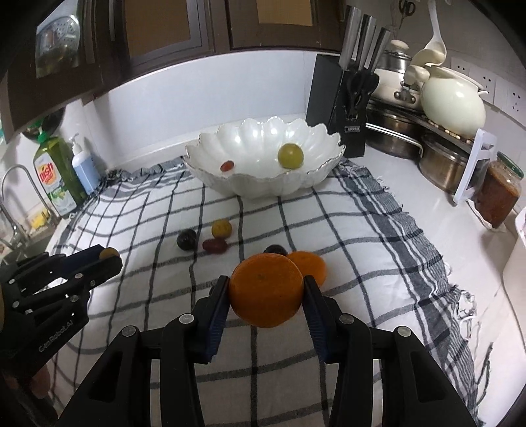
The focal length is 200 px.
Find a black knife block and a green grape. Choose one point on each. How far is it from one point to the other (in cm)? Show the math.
Black knife block: at (329, 94), depth ≈ 32.8 cm
Green grape: at (289, 154), depth ≈ 34.3 cm
Gap in the image plane ≈ 16.1 cm
Depth gap = 34.3 - 32.8 = 1.5 cm
Distance = sqrt(gap in the image plane^2 + depth gap^2) = sqrt(16.1^2 + 1.5^2) = 16.2 cm
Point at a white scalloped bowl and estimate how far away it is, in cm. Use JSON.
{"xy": [252, 144], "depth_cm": 43.3}
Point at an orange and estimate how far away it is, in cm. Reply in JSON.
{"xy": [265, 288], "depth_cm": 10.0}
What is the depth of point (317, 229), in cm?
26.3
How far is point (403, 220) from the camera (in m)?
0.255
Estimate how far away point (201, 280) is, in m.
0.219
